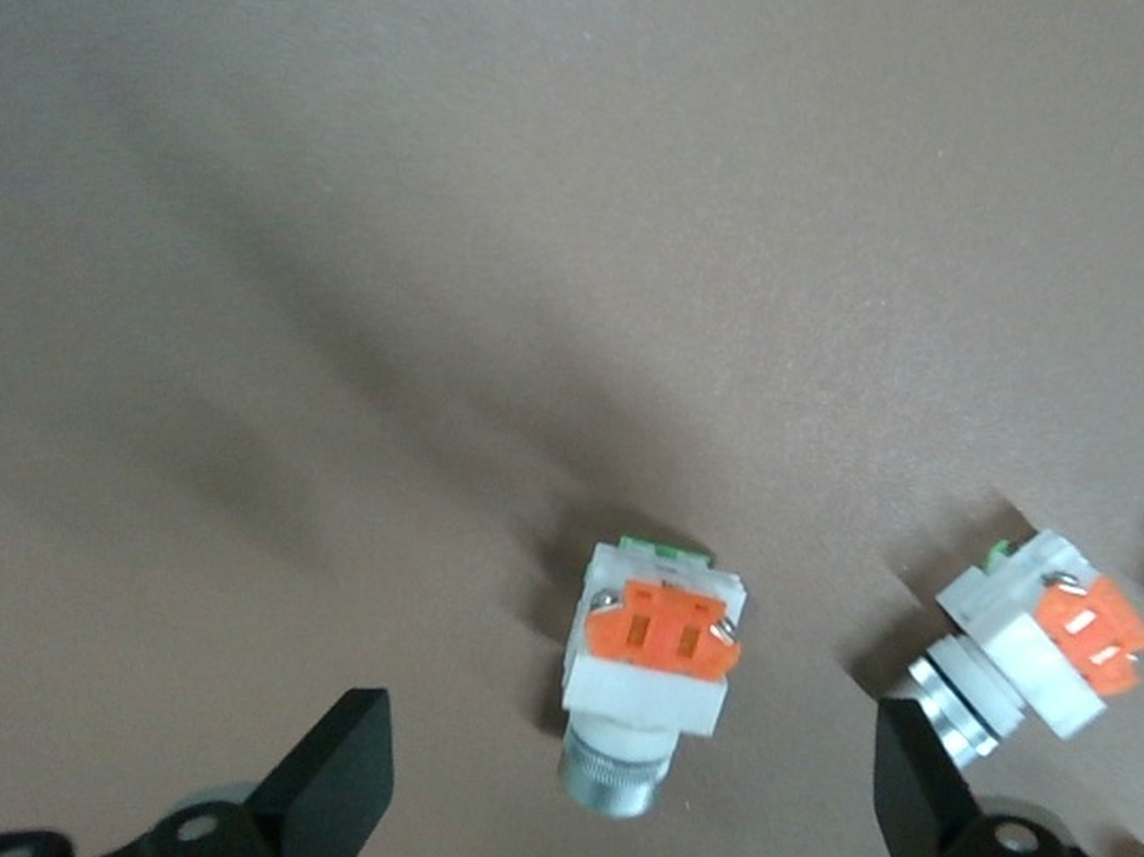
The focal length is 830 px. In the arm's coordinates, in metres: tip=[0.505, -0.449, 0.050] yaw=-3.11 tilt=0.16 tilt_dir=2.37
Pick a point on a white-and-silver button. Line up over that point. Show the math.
White-and-silver button: pixel (647, 660)
Where the gripper would land: (629, 686)
Error right in the picture: about 0.004 m
Error up in the picture: about 0.007 m
Picture right, in the arm's axes = (cos(yaw), sin(yaw)) = (cos(-3.11), sin(-3.11)) = (-1.000, -0.032)
Picture up, in the arm's axes = (-sin(yaw), cos(yaw)) = (0.032, -1.000)
Move = error right * picture right + error up * picture up = 0.004 * (-1.000, -0.032) + 0.007 * (0.032, -1.000) = (-0.004, -0.007) m
Goal = tip + move = (0.505, -0.449) + (-0.004, -0.007) = (0.501, -0.456) m
Length of the move = sqrt((-0.004)^2 + (-0.007)^2) = 0.008 m
Lined up already (within 0.02 m)? 0.008 < 0.02, so yes
